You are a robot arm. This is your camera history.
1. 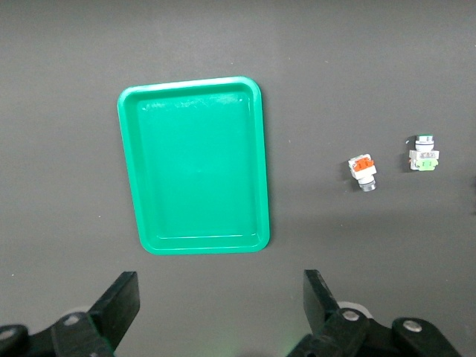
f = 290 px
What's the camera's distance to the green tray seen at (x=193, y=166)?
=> The green tray seen at (x=193, y=166) appears at a camera distance of 0.57 meters.
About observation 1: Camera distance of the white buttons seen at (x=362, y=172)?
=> Seen from the camera, the white buttons seen at (x=362, y=172) lie at a depth of 0.51 meters.
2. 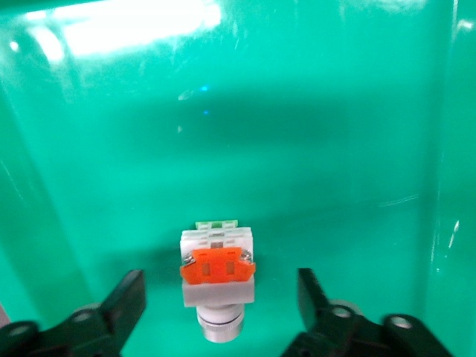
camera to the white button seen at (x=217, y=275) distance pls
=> Along the camera's viewing axis, the white button seen at (x=217, y=275) is 0.14 meters out.
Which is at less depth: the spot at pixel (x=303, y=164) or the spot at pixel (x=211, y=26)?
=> Out of the spot at pixel (x=303, y=164) and the spot at pixel (x=211, y=26), closest to the camera is the spot at pixel (x=211, y=26).
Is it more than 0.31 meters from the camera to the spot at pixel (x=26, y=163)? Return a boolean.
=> false
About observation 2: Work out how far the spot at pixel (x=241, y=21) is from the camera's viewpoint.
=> The distance from the camera to the spot at pixel (x=241, y=21) is 0.13 meters.
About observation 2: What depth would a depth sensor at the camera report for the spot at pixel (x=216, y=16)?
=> The scene depth at the spot at pixel (x=216, y=16) is 0.13 meters.
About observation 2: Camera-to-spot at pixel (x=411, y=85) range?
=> The spot at pixel (x=411, y=85) sits 0.15 meters from the camera.
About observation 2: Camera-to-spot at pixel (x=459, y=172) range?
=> The camera is separated from the spot at pixel (x=459, y=172) by 0.15 meters.
